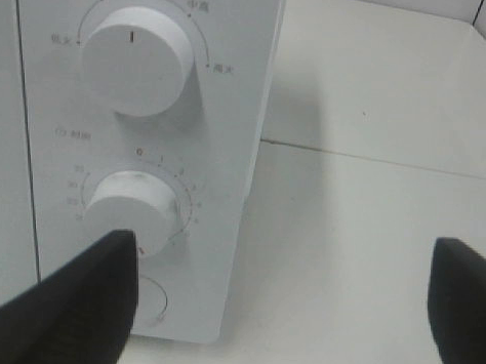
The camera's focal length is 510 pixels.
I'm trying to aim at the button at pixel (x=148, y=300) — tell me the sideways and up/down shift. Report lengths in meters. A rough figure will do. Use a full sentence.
You point straight at the button at pixel (x=148, y=300) after moving 0.07 m to the left and 0.10 m down.

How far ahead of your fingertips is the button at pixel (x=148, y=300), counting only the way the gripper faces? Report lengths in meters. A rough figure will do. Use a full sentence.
To be level with the button at pixel (x=148, y=300), the gripper must still advance 0.11 m.

